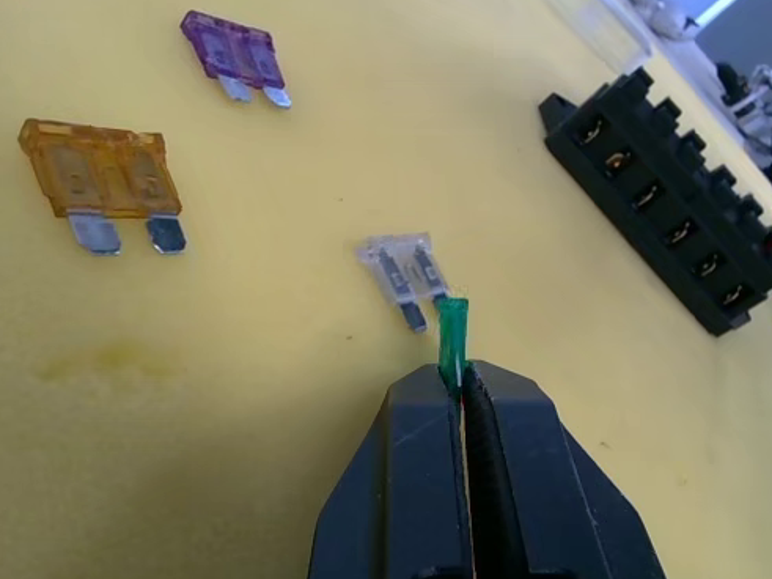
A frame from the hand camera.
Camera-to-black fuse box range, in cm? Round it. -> 21 centimetres
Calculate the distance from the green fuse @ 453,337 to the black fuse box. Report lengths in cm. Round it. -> 14 centimetres
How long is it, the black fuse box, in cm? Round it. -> 9 centimetres
